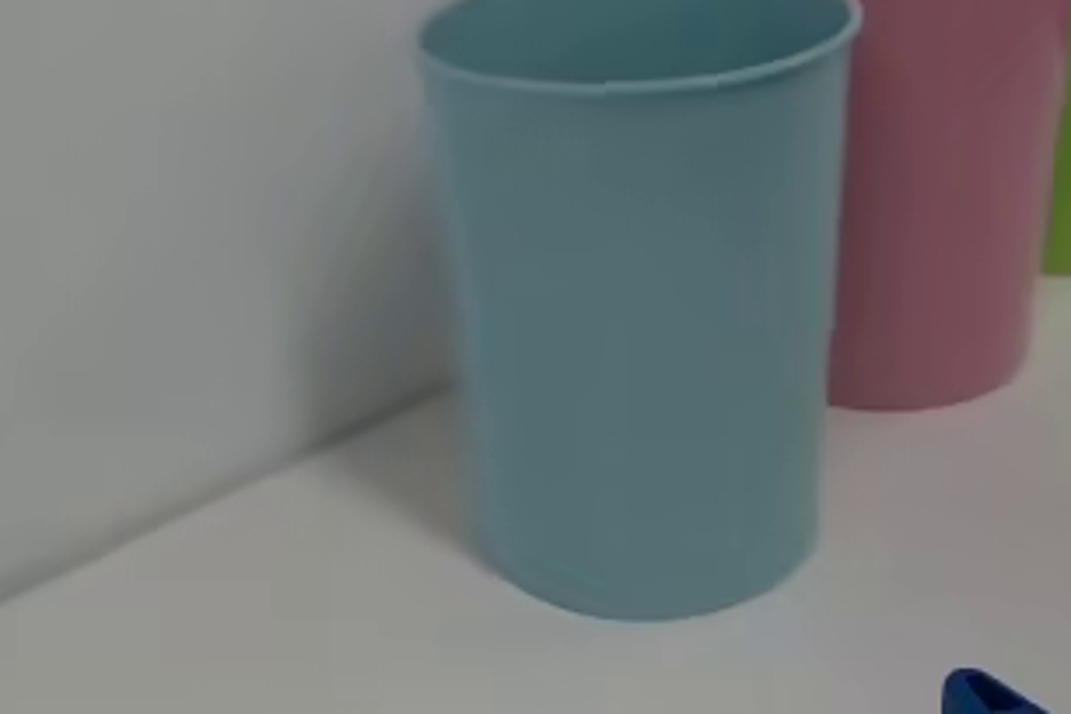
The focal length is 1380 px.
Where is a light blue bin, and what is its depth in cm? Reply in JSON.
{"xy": [645, 225], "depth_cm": 46.6}
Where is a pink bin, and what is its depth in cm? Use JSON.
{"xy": [960, 75], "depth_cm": 58.3}
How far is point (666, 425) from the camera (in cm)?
50.6
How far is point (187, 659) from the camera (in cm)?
55.7
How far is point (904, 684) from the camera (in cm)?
50.3
